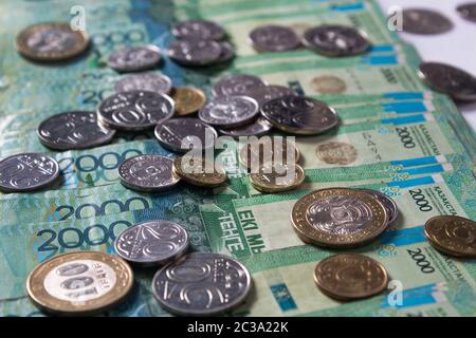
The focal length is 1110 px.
How much distance separates the camera from the silver coin seen at column 202, row 284, in cm? Reply in plain English.
=> Its depth is about 25.8 centimetres.
How much distance separates the camera from the coin seen at column 79, row 283, in cm? Reply in plain English.
=> Its depth is about 25.8 centimetres.
Measure the coin seen at column 79, row 283 for me, longest side. Report lengths in cm. Reply in plain English.
=> I make the coin seen at column 79, row 283 about 2.5 centimetres.
What's the biggest dimension of the silver coin seen at column 202, row 284, in cm? Reply in plain English.
=> That's around 2.3 centimetres.
Length of the straight line joining the coin seen at column 79, row 283 and the silver coin seen at column 202, row 284, in cm? Reply in plain English.
=> Estimated: 2.8 centimetres.
